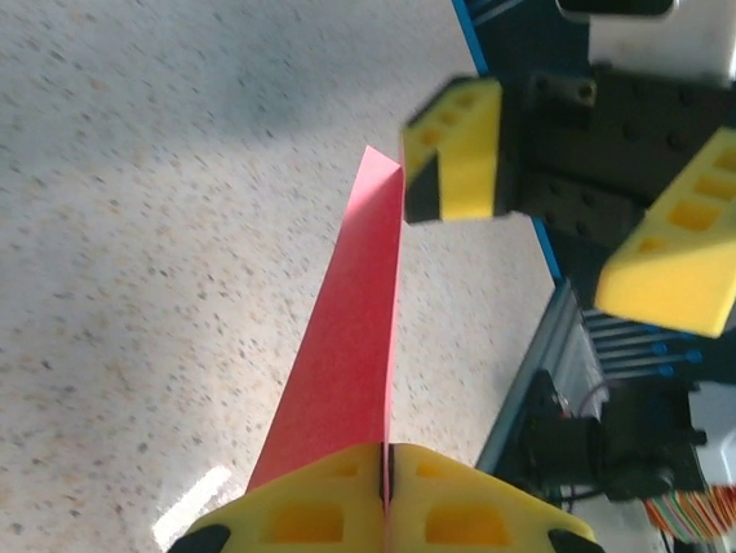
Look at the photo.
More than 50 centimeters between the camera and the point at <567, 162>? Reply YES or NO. NO
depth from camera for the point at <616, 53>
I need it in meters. 0.182
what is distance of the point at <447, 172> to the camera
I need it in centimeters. 18.8
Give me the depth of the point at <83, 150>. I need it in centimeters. 20.8
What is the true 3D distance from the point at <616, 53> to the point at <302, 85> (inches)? 8.0
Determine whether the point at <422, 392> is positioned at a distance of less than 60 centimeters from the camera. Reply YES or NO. YES
